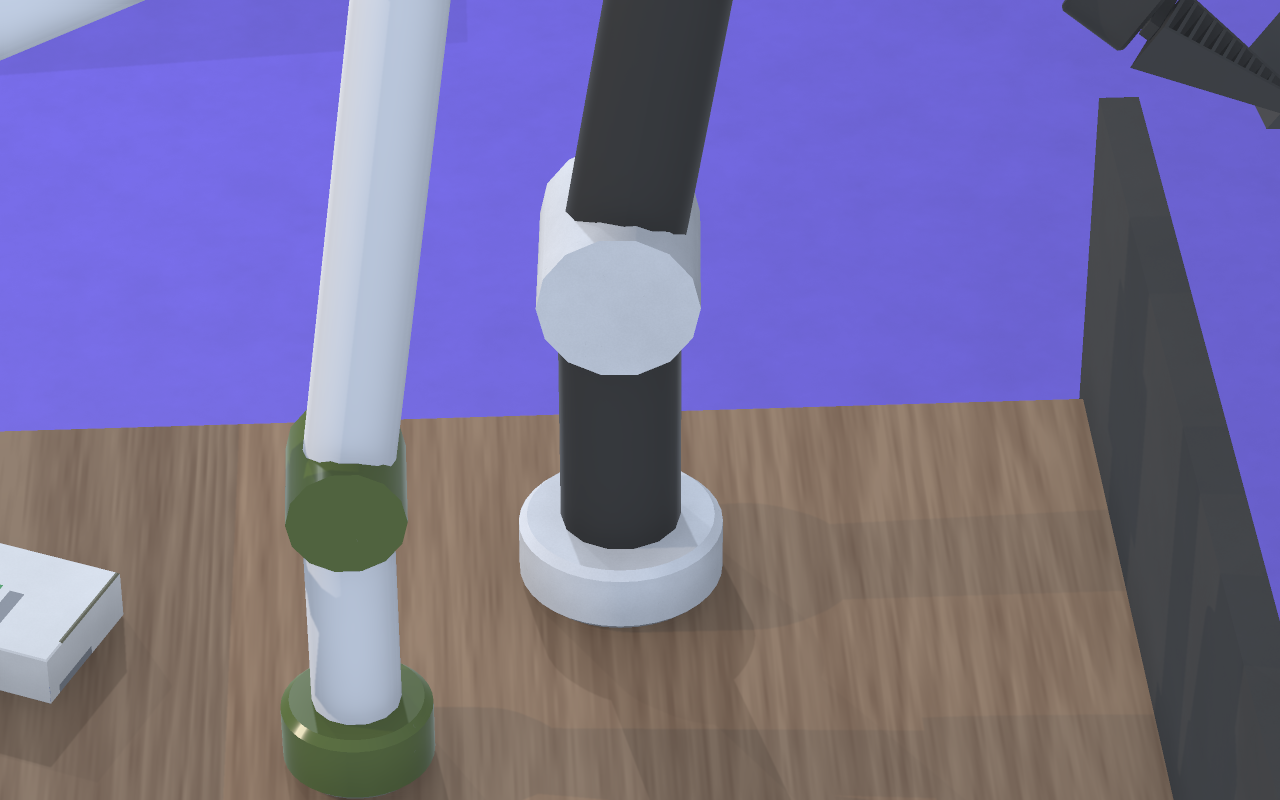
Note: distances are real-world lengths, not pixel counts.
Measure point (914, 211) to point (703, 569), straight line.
1.67 m
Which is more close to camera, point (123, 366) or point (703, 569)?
Point (703, 569)
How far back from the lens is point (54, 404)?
3.58 m
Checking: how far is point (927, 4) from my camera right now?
4.10 m
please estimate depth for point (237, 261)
3.75 m
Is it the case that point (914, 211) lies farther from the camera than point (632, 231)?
Yes
